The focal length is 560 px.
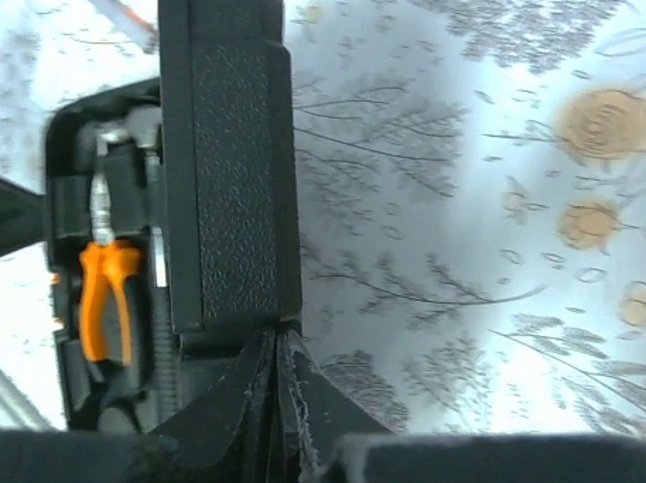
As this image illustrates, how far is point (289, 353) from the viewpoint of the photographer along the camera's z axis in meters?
0.117

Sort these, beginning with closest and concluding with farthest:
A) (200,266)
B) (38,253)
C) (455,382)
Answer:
(200,266)
(455,382)
(38,253)

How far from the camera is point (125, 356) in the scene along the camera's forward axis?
0.335 m

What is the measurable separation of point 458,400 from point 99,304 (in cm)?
22.5

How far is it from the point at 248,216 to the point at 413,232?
136mm

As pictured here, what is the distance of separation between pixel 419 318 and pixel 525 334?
0.156ft

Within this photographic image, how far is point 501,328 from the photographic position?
249 mm

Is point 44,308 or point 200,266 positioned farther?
point 44,308

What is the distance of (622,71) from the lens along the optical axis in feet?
0.727

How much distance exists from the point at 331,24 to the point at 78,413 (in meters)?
0.297

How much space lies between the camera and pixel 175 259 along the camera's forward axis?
0.141m

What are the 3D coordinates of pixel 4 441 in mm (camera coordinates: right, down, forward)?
(-19, 12, 32)

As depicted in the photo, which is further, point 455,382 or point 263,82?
point 455,382

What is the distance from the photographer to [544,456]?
0.109ft

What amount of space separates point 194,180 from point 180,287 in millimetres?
28

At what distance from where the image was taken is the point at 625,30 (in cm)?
22.0

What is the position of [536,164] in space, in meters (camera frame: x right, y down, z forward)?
(0.088, -0.032, 0.238)

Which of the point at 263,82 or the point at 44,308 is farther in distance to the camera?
the point at 44,308

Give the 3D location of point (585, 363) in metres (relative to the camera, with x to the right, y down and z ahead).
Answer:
(0.107, 0.050, 0.233)

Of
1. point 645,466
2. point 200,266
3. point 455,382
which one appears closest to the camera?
point 645,466

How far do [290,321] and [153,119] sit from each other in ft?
0.702

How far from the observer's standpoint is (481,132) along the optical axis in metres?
0.248

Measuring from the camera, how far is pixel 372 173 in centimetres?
27.4
